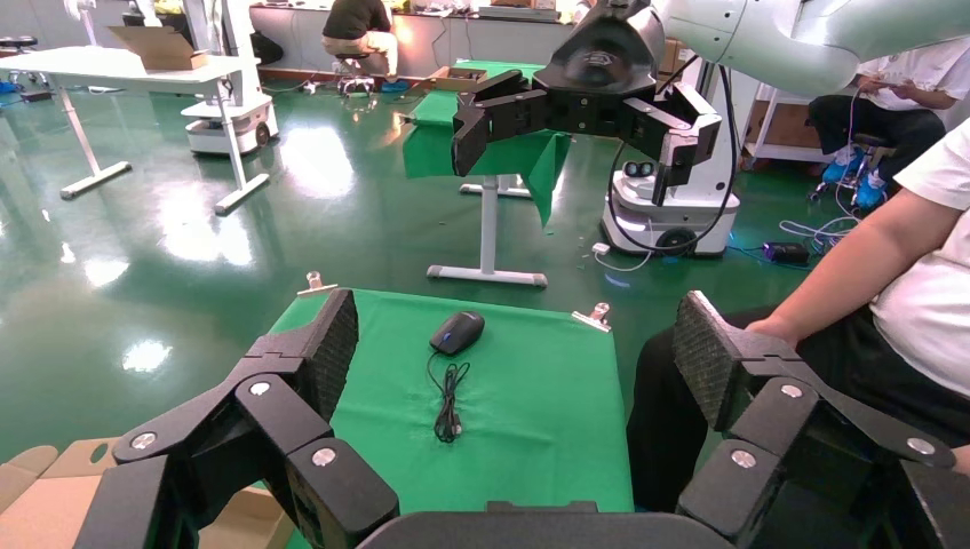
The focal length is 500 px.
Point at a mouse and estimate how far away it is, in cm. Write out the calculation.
Location: (456, 332)
Endpoints: (439, 352), (478, 314)
Apparent span = sqrt((478 - 439)^2 + (352 - 314)^2) = 54 px
Physical span ≈ 9.0 cm
Distance = focal length * physical span / apparent span = 500 * 9.0 / 54 = 83.3 cm
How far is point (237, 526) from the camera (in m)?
0.54
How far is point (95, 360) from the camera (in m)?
1.53
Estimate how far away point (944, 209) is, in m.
0.53
